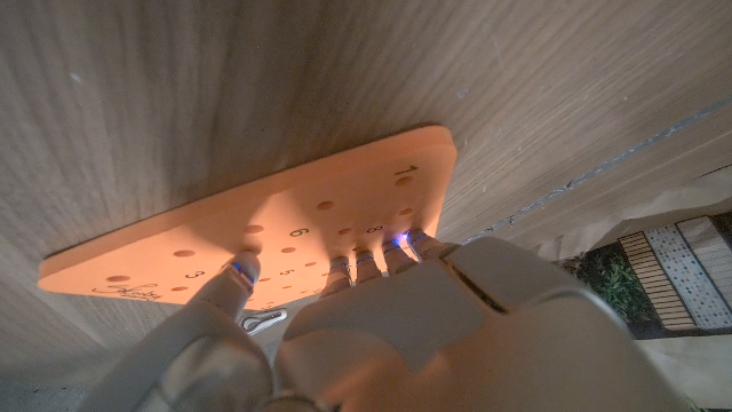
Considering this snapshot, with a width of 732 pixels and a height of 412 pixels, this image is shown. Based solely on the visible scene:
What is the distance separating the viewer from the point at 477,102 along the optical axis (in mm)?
89

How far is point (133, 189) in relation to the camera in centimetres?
9.1

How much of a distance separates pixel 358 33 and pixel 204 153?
0.060 m

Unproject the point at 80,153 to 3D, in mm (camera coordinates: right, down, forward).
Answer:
(-83, -16, 75)

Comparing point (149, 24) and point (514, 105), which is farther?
point (514, 105)

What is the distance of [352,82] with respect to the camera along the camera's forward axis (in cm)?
7.4

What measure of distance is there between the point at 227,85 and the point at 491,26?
2.82 inches

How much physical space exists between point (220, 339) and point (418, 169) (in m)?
0.077

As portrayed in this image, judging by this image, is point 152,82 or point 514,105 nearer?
point 152,82

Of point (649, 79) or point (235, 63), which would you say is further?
point (649, 79)

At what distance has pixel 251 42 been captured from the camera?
60 mm

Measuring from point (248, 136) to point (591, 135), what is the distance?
0.491 feet

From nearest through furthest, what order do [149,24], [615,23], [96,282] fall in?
[149,24]
[615,23]
[96,282]

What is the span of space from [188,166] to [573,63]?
0.436 ft

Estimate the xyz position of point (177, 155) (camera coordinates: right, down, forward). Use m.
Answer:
(-0.059, -0.017, 0.083)

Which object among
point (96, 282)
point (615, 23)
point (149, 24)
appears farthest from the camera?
point (96, 282)

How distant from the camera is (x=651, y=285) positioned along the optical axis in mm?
364

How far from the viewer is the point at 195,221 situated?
9.3 centimetres

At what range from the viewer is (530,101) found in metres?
0.094

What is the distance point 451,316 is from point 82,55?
0.323 ft

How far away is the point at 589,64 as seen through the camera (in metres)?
0.086

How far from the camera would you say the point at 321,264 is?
149 mm

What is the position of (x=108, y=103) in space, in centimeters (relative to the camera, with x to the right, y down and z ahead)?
(-6.5, -2.6, 6.6)
